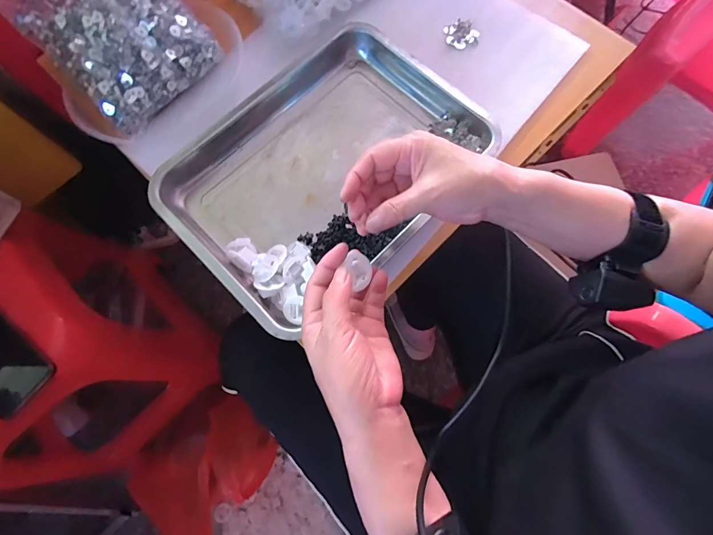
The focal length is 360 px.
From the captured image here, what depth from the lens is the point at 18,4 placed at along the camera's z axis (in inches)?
17.94

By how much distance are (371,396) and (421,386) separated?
0.712 m

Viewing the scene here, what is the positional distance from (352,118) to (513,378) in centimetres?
38.8

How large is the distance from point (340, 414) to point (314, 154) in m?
0.342

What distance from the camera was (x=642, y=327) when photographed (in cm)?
44.6

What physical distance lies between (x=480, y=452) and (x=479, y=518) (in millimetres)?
69

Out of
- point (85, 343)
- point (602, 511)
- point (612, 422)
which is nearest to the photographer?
point (602, 511)

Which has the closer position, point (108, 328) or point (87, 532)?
point (108, 328)

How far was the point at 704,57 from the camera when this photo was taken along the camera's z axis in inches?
26.85

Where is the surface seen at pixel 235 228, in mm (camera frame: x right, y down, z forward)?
(-151, -49, 456)

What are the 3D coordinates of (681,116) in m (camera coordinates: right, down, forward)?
(0.950, -0.443, 1.067)

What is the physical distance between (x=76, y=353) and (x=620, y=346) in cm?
67.1

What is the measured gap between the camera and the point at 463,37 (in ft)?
1.750

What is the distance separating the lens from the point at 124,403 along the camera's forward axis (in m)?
1.077

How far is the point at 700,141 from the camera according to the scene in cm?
105.4

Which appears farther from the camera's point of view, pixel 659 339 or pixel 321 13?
pixel 321 13

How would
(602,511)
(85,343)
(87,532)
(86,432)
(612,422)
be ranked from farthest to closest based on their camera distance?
1. (87,532)
2. (86,432)
3. (85,343)
4. (612,422)
5. (602,511)

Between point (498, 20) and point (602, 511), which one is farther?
point (498, 20)

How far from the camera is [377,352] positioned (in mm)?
313

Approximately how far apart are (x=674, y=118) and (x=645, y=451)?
1269mm

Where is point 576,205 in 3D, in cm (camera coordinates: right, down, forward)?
(19.1, -5.4, 31.6)

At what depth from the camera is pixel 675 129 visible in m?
1.064

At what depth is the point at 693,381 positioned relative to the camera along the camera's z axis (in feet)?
0.714
